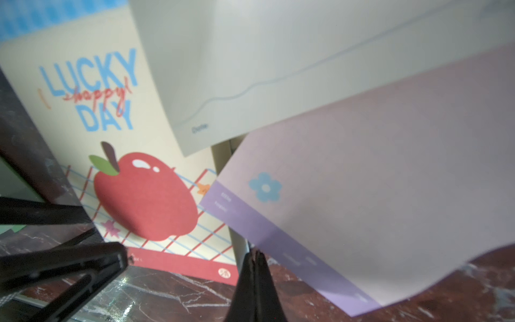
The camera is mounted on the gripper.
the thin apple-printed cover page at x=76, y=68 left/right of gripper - left
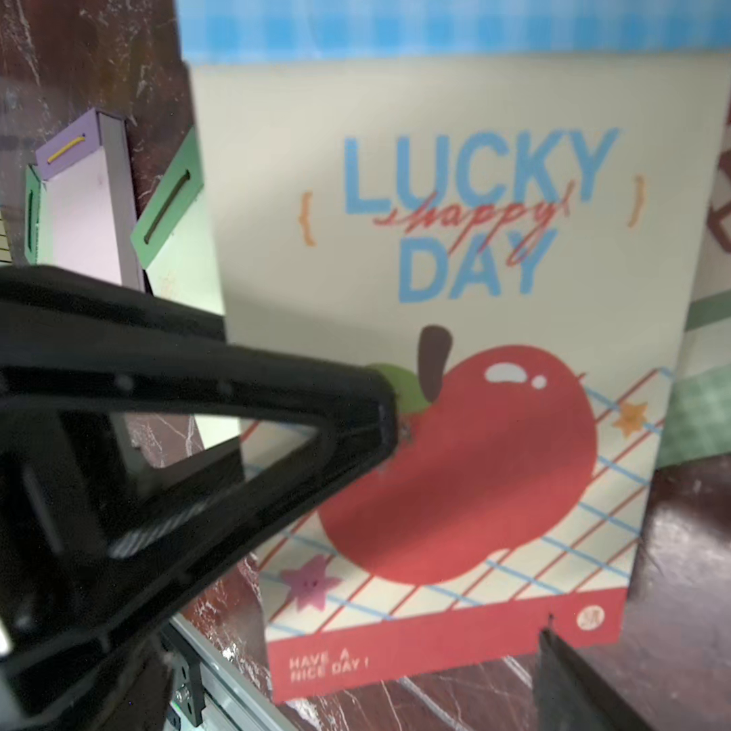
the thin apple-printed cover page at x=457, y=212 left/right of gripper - right
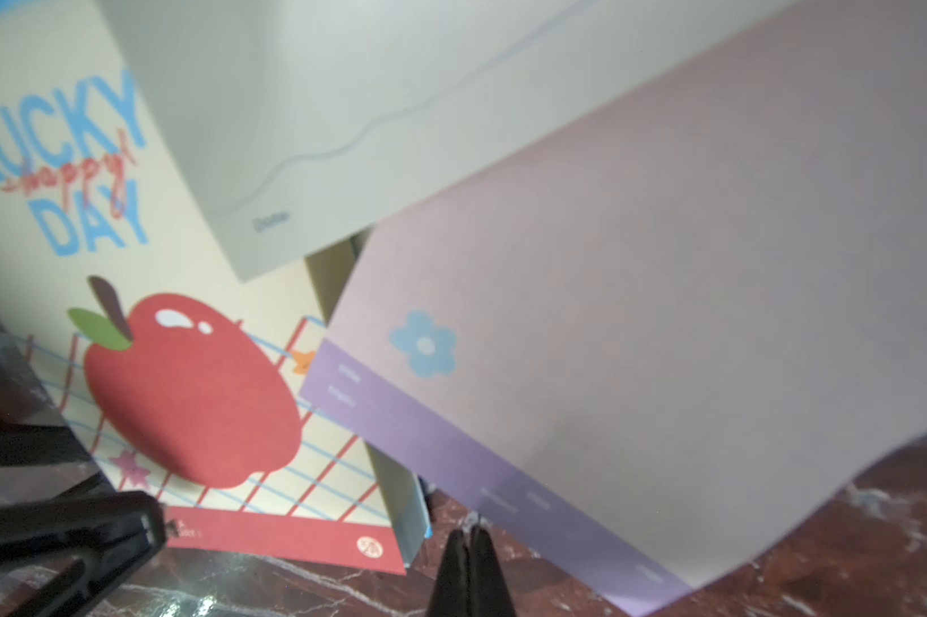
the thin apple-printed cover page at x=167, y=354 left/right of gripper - left
